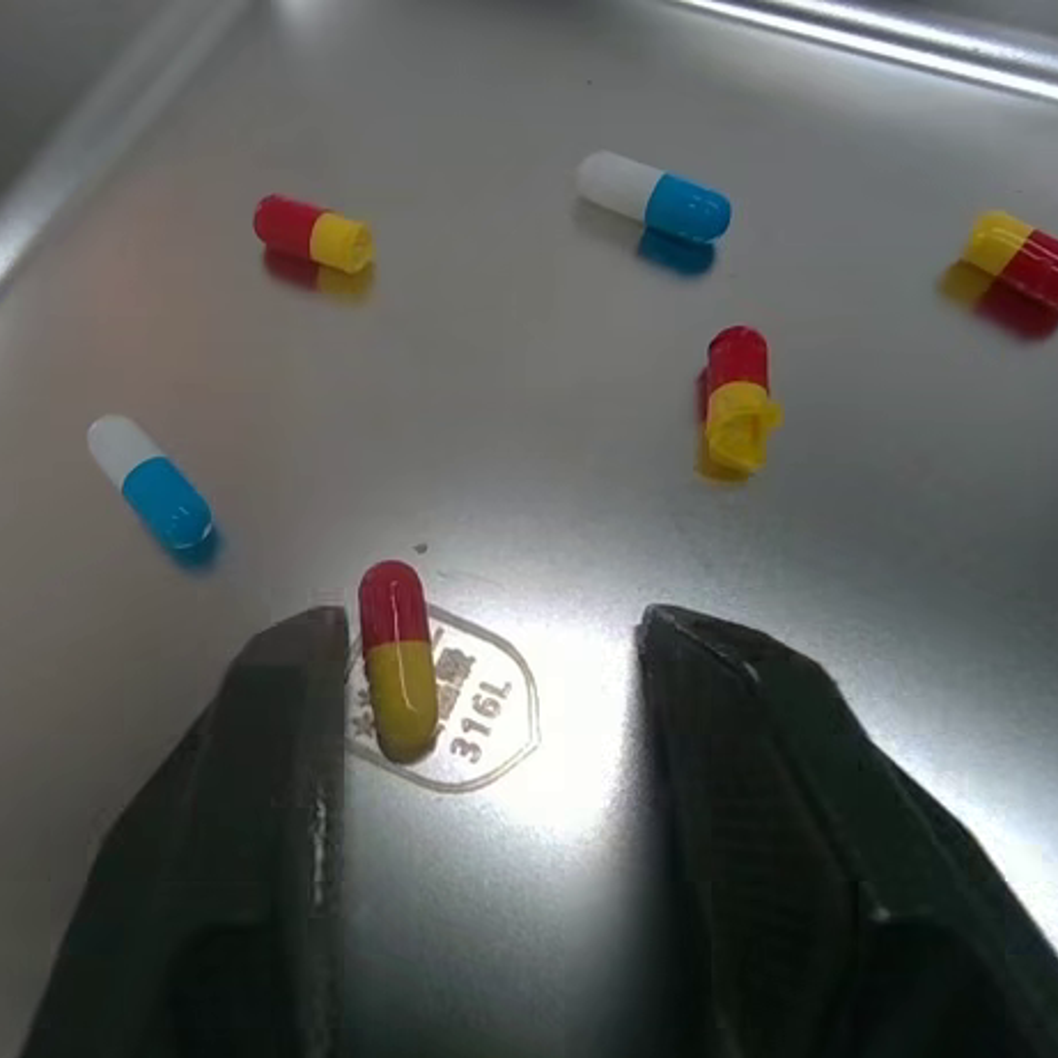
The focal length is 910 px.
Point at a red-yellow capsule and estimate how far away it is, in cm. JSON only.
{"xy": [389, 597], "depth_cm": 10.4}
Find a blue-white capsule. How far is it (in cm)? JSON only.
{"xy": [159, 494], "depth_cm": 10.8}
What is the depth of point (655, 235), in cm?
13.4
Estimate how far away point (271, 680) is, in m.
0.078
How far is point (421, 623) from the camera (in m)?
0.104
